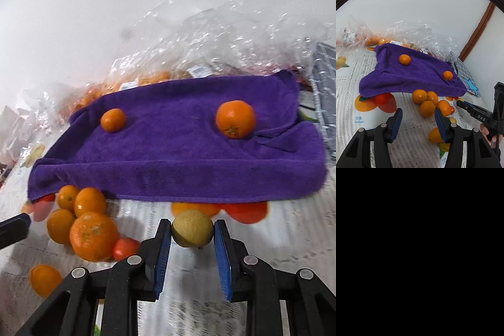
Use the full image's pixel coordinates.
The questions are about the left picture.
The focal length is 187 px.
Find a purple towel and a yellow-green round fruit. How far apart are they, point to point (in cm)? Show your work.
Purple towel: pixel (189, 149), depth ≈ 20.4 cm
Yellow-green round fruit: pixel (193, 228), depth ≈ 11.0 cm
Difference across the image ≈ 6.1 cm
Depth difference = 20.4 − 11.0 = 9.4 cm
Straight-line distance = √(difference across the image² + depth difference²) = √(6.1² + 9.4²) = 11.2 cm
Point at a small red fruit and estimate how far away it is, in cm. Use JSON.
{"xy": [125, 248], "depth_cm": 12.0}
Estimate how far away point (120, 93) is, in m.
0.312
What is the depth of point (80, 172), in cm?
16.8
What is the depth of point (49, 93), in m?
0.304
